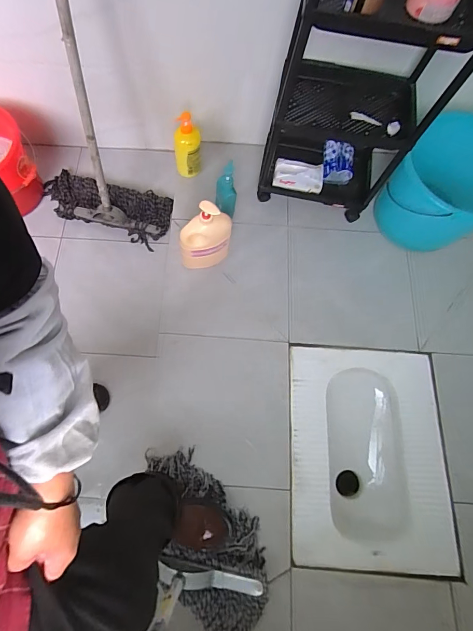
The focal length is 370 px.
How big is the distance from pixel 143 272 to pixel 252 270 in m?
0.37

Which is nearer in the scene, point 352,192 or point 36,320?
point 36,320

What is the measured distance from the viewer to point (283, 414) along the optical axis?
1070 mm

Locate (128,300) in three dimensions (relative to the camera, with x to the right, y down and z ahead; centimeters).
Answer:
(-36.7, -5.5, 120.6)

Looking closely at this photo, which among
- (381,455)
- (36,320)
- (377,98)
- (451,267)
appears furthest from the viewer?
(451,267)

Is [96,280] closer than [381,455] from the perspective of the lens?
No

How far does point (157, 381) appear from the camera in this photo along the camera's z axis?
109.6 cm

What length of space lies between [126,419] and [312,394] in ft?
1.75

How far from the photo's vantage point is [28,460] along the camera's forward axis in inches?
12.54

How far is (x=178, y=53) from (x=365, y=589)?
1495 mm

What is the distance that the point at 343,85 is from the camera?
99.0cm

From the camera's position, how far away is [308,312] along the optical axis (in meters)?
1.17

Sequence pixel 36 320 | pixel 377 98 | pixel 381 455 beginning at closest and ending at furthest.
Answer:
pixel 36 320 < pixel 377 98 < pixel 381 455

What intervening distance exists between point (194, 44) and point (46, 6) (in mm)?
390

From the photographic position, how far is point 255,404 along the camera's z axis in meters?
1.08

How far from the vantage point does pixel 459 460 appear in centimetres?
108.5

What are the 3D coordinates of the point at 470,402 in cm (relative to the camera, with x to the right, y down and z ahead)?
(66.0, 23.7, 112.0)

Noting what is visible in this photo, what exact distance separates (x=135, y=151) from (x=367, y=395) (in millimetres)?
1208

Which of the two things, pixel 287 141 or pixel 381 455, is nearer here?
pixel 381 455

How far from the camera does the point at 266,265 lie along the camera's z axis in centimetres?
119.7

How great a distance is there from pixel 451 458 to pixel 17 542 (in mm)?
1093

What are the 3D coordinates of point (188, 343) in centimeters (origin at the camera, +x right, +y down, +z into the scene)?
(-15.1, 7.9, 111.2)

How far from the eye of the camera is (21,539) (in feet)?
1.16
